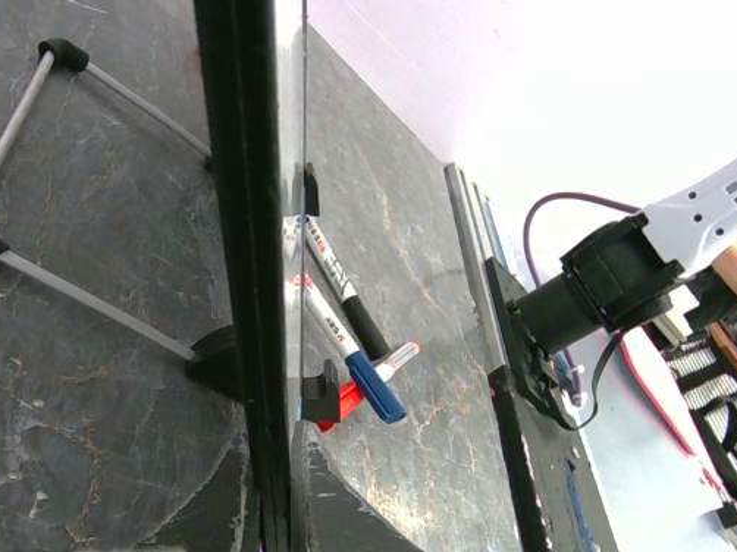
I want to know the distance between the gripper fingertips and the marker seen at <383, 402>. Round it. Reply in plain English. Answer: 18 cm in a straight line.
